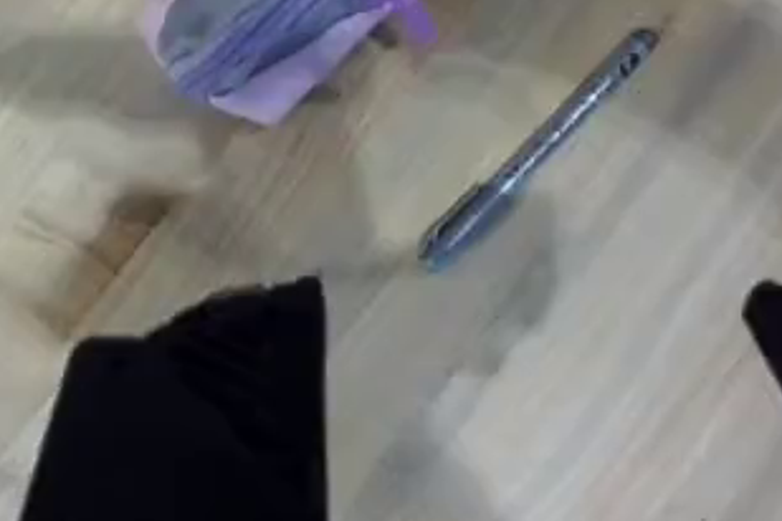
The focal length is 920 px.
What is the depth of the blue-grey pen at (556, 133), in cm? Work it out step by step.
Physical size ≈ 14.4 cm
Opposite edges: (425, 265), (657, 33)
Size in the image = √((657 − 425)² + (265 − 33)²) = 328 px
Depth = focal length × physical size / size in the image = 920 × 14.4 / 328 = 40.4 cm
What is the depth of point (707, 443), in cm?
42.9
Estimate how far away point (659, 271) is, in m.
0.418
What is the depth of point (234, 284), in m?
0.384
